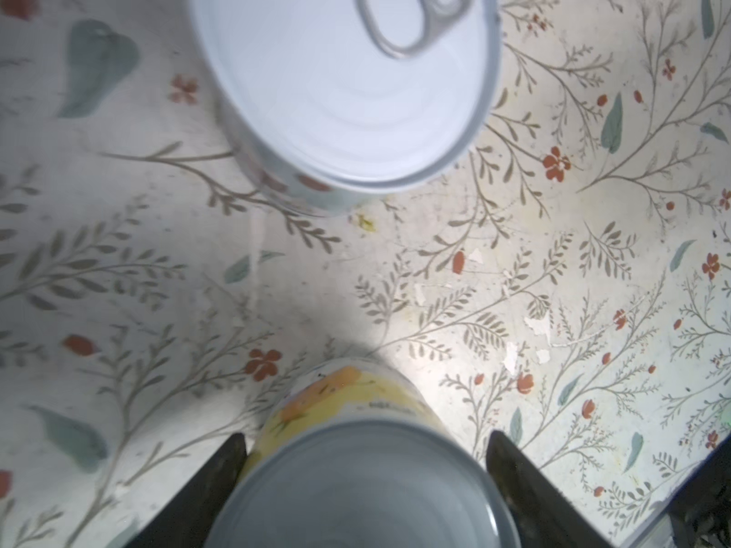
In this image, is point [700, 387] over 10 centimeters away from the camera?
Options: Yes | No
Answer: Yes
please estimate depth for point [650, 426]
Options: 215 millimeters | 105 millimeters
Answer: 215 millimeters
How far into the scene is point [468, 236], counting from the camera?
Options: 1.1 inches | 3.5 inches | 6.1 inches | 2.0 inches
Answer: 6.1 inches
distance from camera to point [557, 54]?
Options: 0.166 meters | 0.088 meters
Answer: 0.166 meters
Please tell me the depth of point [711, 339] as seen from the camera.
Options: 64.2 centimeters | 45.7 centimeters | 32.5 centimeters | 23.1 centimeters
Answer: 23.1 centimeters
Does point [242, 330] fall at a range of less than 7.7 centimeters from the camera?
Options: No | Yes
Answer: No
